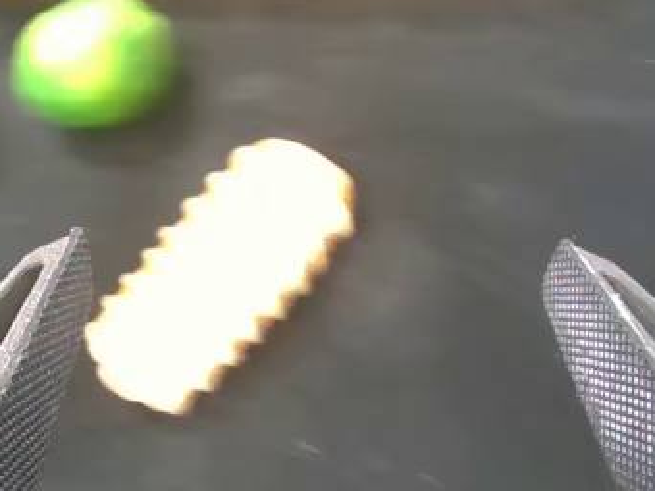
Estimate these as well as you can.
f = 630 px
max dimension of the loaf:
15.4 centimetres.
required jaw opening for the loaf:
7.1 centimetres.
